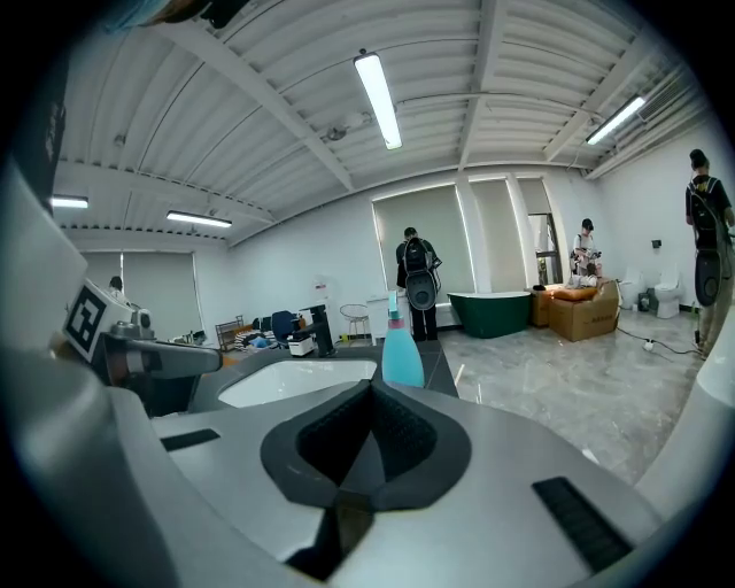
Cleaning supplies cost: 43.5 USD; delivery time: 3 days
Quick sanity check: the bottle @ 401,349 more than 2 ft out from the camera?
no
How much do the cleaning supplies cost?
The cleaning supplies cost 43.5 USD.
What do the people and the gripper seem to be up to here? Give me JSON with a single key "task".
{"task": "people wearing backpack gear appear to be recording handling tasks around bathroom fixtures with hand-held grippers"}
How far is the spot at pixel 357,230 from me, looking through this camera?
10.4 ft
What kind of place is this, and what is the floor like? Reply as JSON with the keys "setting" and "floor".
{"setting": "large indoor room with bathroom fixtures", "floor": "shiny grey marble-look"}
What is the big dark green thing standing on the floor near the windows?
A bathtub
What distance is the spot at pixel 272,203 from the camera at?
9.9 ft
